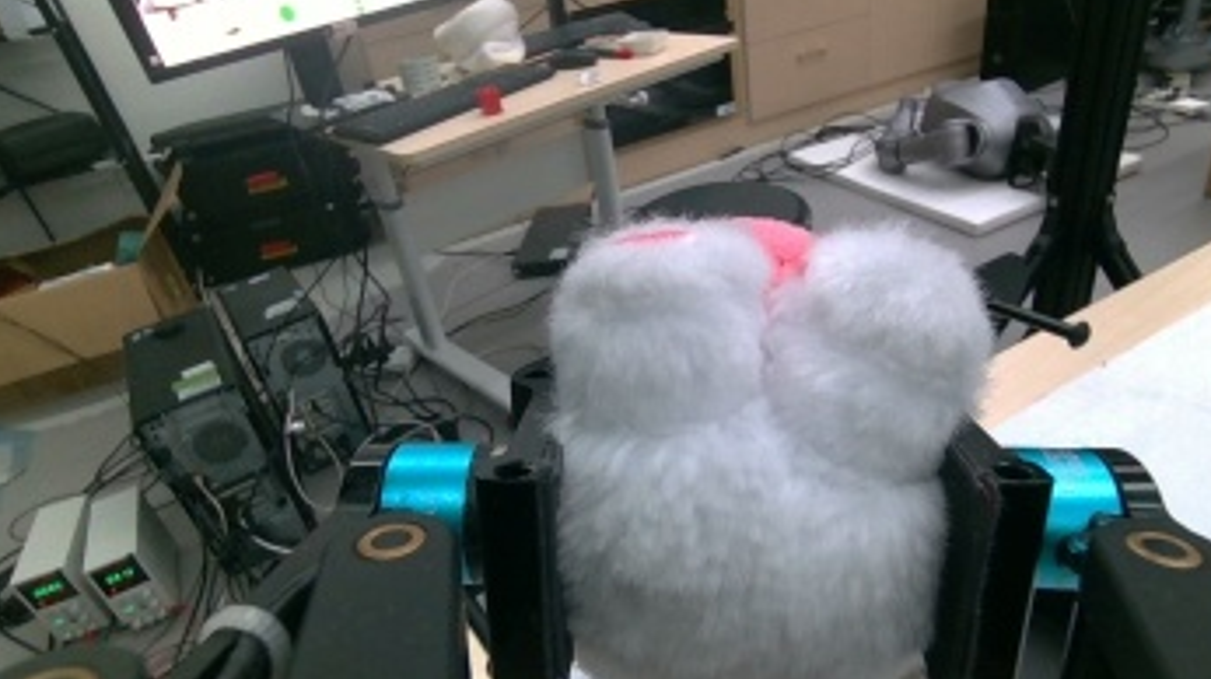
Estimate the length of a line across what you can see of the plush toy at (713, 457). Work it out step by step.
Actual span ≈ 4.3 cm
Edge pixels: (550, 422), (943, 506)
Span in pixels = sqrt((943 - 550)^2 + (506 - 422)^2) = 402 px
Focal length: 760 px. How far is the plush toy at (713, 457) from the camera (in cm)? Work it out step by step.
Depth = focal length * actual span / span in pixels = 760 * 4.3 / 402 = 8.1 cm
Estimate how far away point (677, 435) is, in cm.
7.7
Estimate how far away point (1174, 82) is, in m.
2.901
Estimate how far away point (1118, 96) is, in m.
1.254
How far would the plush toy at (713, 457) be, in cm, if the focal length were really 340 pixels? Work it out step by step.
Depth = focal length * actual span / span in pixels = 340 * 4.3 / 402 = 3.6 cm
